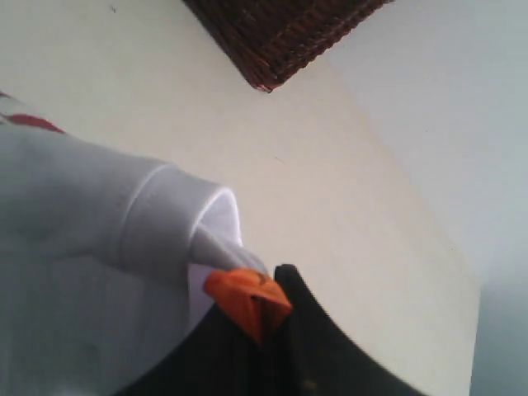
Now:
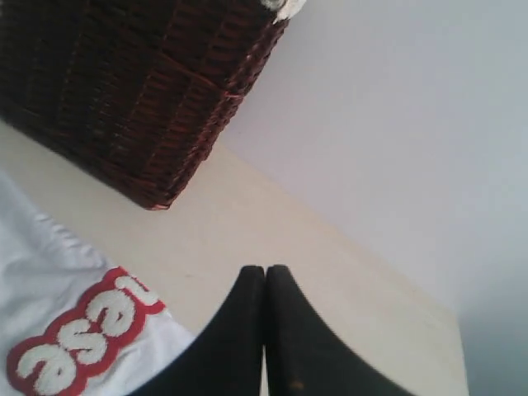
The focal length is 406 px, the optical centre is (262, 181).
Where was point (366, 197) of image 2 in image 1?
[445, 148]
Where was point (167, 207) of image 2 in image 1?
[270, 91]
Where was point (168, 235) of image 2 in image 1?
[265, 117]
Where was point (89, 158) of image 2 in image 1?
[215, 19]
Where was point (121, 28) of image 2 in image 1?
out of view
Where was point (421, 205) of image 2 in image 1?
[496, 171]
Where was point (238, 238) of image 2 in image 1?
[319, 143]
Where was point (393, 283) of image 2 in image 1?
[435, 235]
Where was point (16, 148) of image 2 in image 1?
out of view
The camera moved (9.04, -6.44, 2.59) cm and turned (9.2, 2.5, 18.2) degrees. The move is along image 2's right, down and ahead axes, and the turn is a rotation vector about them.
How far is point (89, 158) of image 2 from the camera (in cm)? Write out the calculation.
In image 1: (215, 19)
Lens distortion: small
Corrected for the turn = (215, 19) rotated by (-9.2, -2.5, -18.2) degrees = (163, 113)
Disparity in x = 163 - 89 = 74 px
Pixels from centre = 163 - 262 = -99 px
Depth = (focal length · move right - pixels from centre · move ahead) / disparity = (406 · 9.04 - (-99) · 2.59) / 74 = (3670.24 - (-256.41)) / 74 = 3926.65 / 74 = 53.1 cm
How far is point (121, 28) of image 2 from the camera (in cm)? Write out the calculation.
In image 1: out of view, so can't triangulate
Depth ≈ 43.1 cm
